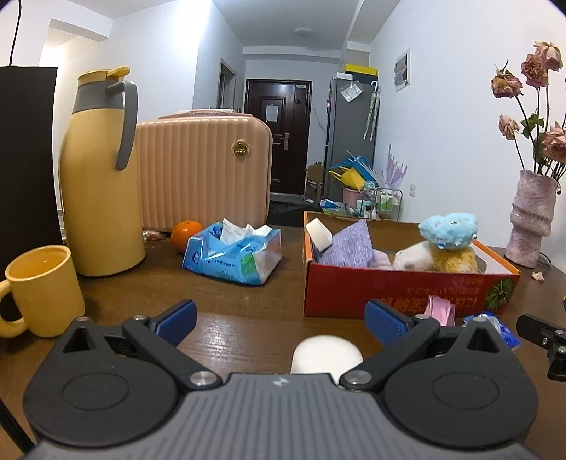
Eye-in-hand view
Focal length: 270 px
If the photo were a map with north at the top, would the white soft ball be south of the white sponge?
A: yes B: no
A
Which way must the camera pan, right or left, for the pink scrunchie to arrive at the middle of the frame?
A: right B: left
A
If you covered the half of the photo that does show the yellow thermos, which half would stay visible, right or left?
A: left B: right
B
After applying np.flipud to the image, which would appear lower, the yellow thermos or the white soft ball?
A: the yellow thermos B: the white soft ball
A
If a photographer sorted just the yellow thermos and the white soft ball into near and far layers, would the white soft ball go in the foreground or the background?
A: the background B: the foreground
B
